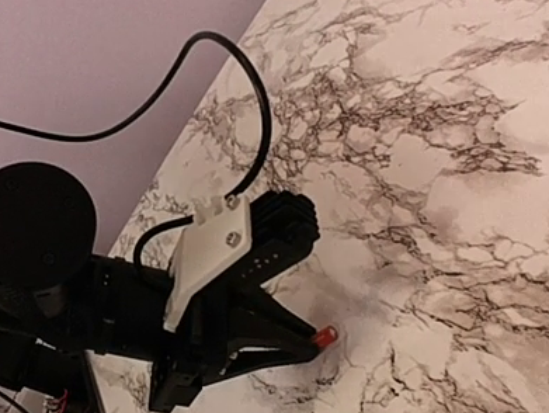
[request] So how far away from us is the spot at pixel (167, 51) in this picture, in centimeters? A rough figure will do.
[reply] 73
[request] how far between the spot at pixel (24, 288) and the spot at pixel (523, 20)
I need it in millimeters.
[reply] 358
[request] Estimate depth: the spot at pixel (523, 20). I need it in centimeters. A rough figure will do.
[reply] 31
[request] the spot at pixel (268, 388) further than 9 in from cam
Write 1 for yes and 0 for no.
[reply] 1
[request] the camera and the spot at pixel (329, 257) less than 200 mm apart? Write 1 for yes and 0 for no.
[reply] 0
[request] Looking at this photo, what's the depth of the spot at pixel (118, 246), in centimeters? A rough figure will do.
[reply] 69
